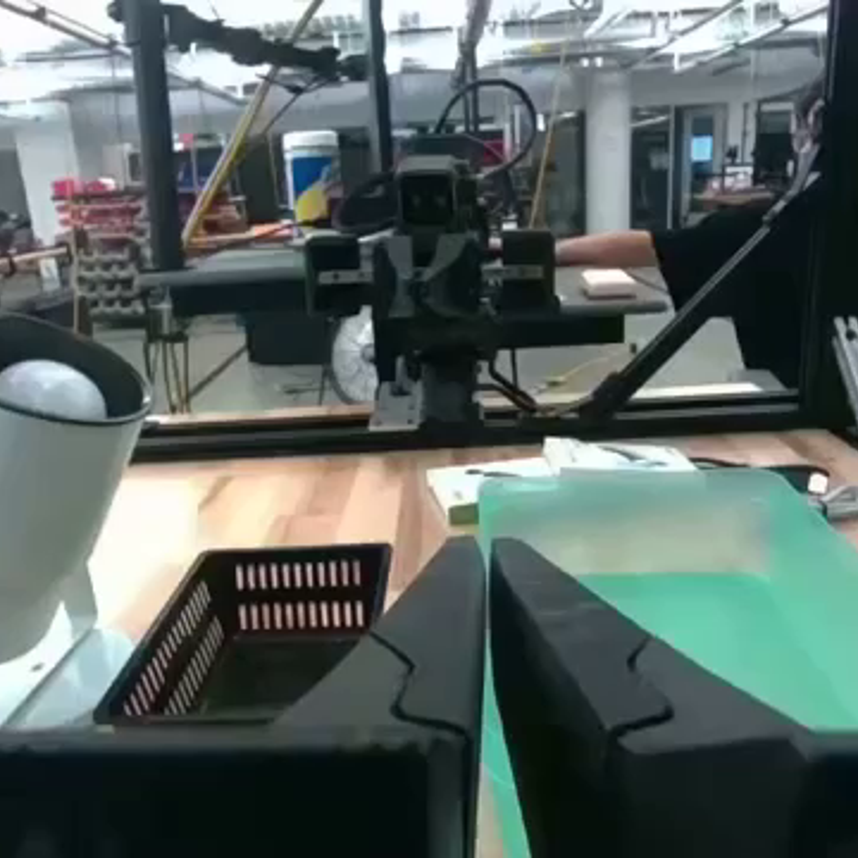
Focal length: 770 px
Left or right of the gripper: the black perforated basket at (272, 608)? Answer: left
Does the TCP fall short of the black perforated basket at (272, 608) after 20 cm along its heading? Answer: yes
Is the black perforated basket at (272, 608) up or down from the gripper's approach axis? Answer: down
